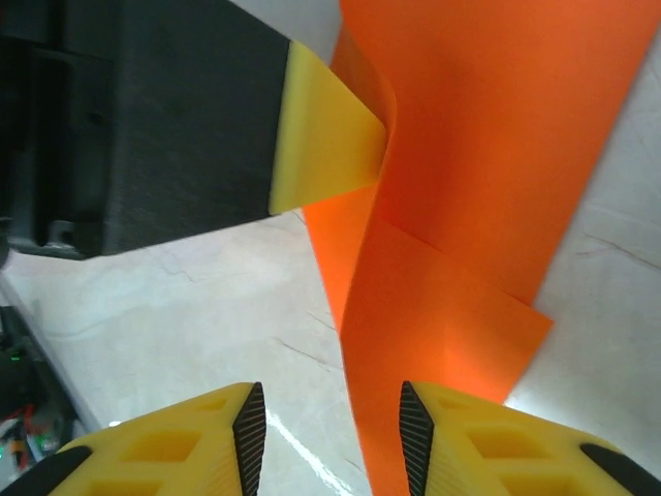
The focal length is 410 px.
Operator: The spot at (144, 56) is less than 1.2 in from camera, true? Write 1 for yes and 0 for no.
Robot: 0
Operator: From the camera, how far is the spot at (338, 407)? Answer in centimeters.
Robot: 15.2 cm.
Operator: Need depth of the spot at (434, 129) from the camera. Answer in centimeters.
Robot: 12.3 cm.
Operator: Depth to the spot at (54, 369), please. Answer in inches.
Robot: 14.5 in.
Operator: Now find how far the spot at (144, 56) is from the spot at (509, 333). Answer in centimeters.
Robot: 10.9 cm.
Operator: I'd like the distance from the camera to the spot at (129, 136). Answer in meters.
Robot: 0.078 m.
